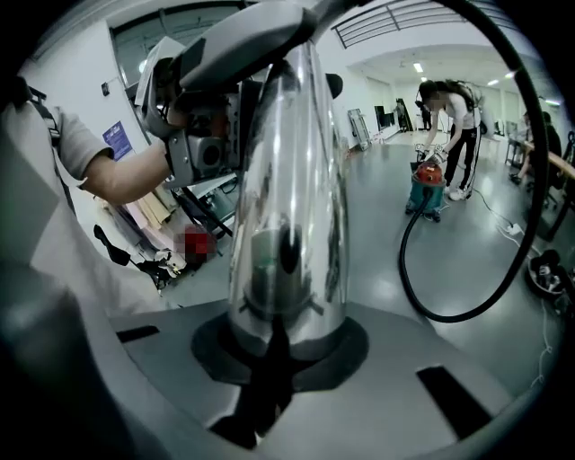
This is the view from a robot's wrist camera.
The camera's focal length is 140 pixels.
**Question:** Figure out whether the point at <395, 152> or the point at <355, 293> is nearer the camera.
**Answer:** The point at <355, 293>.

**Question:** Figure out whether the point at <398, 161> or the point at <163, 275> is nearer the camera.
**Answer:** The point at <163, 275>.

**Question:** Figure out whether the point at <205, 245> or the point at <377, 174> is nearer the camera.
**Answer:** The point at <205, 245>.

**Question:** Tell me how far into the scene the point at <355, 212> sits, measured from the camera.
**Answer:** 140 centimeters.

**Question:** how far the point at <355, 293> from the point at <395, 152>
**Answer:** 342 centimeters.

